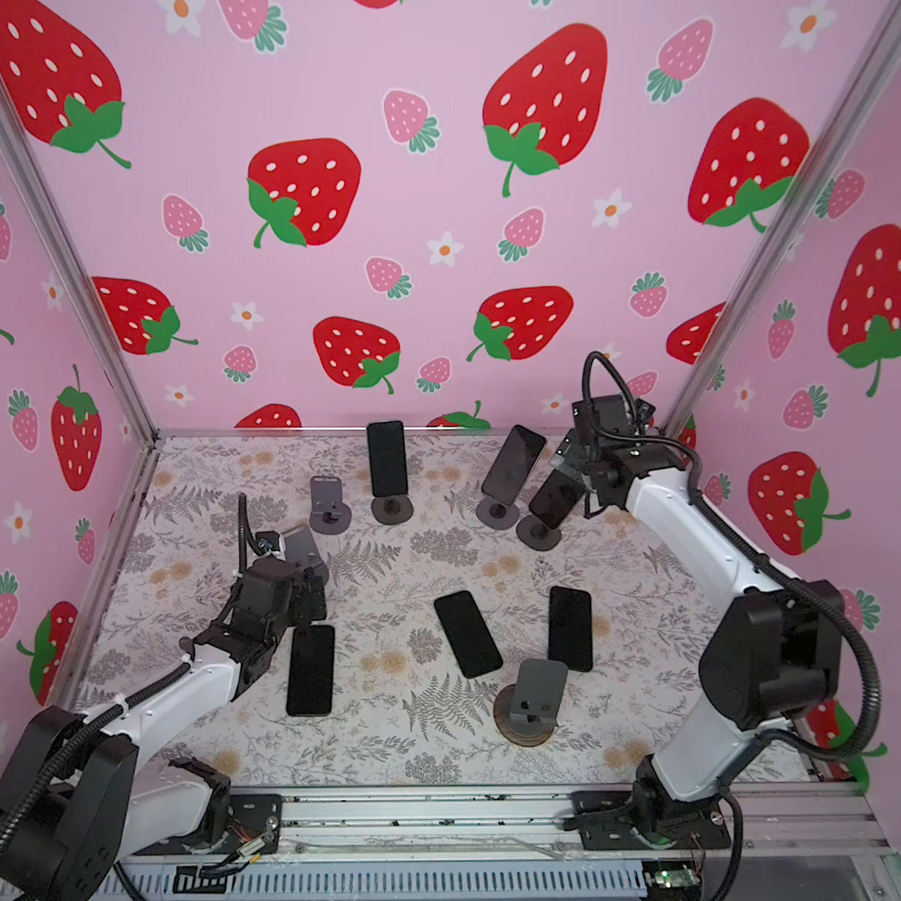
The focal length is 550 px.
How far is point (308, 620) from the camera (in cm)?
81.1
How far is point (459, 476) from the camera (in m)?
1.162
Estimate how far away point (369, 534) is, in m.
1.067
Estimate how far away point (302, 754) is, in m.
0.814
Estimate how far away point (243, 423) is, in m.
1.252
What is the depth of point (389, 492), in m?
1.047
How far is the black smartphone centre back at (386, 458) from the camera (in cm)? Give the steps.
Actual span ≈ 14.5 cm
Edges: (385, 420), (388, 497)
Span in the image = sqrt((388 - 385)^2 + (497 - 420)^2) = 77 px
Distance = focal length * actual span / span in the image = 550 * 14.5 / 77 = 103.6 cm
